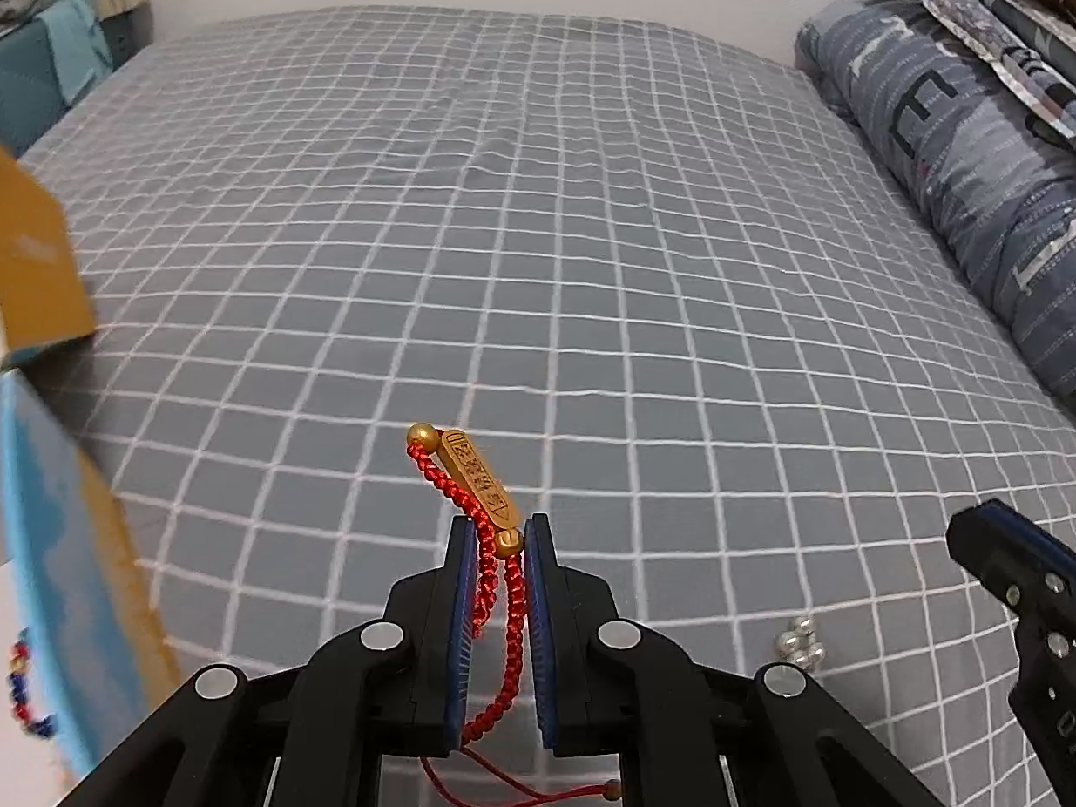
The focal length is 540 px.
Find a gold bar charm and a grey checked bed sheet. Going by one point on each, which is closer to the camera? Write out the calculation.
Gold bar charm: pixel (459, 455), depth ≈ 13.0 cm
Grey checked bed sheet: pixel (614, 251), depth ≈ 43.7 cm
Comparison: 13.0 < 43.7
Answer: gold bar charm
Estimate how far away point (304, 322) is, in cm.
35.2
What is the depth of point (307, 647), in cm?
21.6
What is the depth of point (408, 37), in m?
0.74
